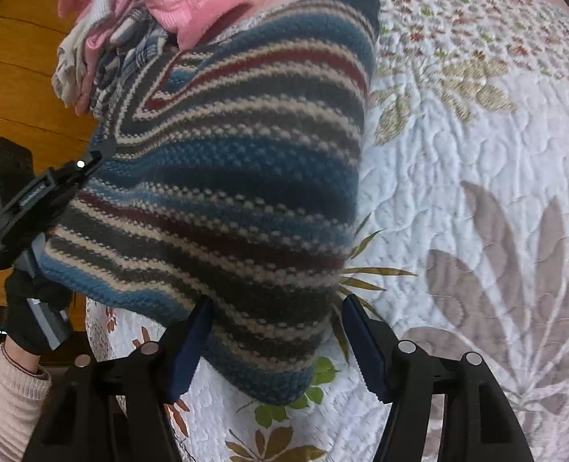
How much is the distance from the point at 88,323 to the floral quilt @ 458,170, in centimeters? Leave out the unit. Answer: 82.5
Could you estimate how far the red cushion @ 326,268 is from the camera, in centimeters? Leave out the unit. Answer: red cushion not visible
